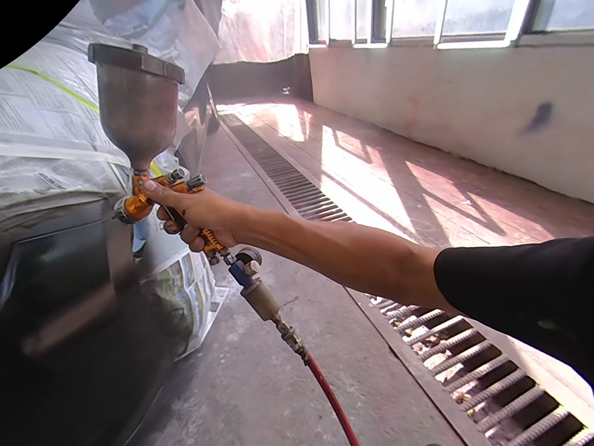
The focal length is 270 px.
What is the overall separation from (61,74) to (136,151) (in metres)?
0.40

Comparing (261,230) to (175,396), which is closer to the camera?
(261,230)

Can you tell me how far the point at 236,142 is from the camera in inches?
108.31

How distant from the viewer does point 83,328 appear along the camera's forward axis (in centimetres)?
58.2

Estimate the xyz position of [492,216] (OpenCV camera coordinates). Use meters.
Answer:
(0.986, -0.032, 1.341)

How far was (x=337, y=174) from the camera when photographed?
1848 millimetres

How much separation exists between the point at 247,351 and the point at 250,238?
24.55 inches

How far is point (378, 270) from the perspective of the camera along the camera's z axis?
332mm

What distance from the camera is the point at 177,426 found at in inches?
28.03

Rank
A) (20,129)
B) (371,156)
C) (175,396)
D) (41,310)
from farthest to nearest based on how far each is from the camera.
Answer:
1. (371,156)
2. (175,396)
3. (41,310)
4. (20,129)

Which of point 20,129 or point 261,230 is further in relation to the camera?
point 20,129

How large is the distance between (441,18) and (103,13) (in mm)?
2403

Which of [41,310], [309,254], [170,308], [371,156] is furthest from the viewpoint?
[371,156]

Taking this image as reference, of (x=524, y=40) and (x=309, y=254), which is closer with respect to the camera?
(x=309, y=254)

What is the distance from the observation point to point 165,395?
78.8 cm

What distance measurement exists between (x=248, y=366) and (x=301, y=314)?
0.771 feet

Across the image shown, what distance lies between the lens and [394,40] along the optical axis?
2.35m

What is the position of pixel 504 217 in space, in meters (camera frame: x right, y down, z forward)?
(1.039, -0.029, 1.333)

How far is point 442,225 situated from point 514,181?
75.2 cm

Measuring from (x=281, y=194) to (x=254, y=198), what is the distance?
20.3 centimetres

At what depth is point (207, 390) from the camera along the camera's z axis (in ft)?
2.55

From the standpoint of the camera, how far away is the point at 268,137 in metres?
2.77

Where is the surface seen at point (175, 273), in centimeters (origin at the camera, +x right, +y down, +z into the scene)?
(-32.7, 13.4, 71.3)
